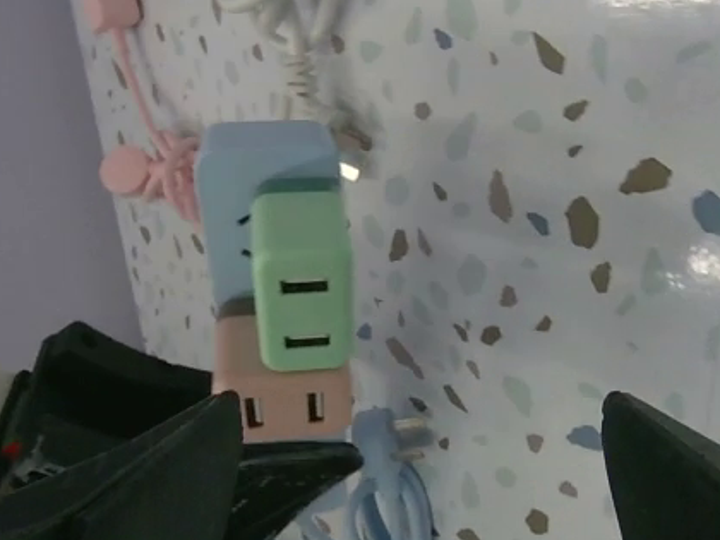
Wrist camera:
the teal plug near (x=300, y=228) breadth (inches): 1.0
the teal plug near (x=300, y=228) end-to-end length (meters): 0.051
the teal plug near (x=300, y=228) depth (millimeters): 180
